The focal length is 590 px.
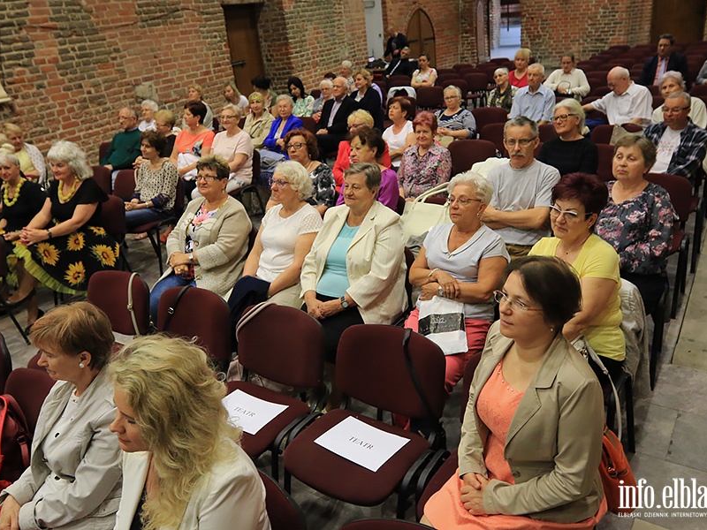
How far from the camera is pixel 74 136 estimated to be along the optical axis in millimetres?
7680

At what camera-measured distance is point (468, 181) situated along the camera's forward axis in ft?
9.55

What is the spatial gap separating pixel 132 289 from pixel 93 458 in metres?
1.50

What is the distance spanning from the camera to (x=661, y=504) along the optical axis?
2.43m

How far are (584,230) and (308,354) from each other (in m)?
1.35

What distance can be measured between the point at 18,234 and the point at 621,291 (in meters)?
4.40

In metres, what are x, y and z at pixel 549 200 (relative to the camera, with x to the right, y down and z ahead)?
(1.18, -0.38, 3.55)

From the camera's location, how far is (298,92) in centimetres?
885

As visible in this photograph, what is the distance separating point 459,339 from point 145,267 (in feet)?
12.4

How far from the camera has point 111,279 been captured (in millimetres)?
3533

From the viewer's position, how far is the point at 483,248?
9.52 feet

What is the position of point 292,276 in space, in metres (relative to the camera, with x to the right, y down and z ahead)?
(-0.36, 0.07, 3.57)

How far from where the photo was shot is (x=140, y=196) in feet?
18.0

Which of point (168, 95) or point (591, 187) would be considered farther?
point (168, 95)

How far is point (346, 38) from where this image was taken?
476 inches

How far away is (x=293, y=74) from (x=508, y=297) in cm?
980

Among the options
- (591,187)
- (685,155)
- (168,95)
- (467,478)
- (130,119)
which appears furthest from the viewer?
(168,95)

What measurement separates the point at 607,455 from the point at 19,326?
4206mm

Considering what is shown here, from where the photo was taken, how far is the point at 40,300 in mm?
5225

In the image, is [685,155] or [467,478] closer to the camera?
[467,478]

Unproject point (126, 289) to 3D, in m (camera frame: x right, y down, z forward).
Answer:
(-1.32, 0.14, 3.47)

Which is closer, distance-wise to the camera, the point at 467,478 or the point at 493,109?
the point at 467,478

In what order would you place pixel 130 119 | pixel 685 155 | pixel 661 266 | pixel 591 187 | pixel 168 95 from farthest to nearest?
1. pixel 168 95
2. pixel 130 119
3. pixel 685 155
4. pixel 661 266
5. pixel 591 187
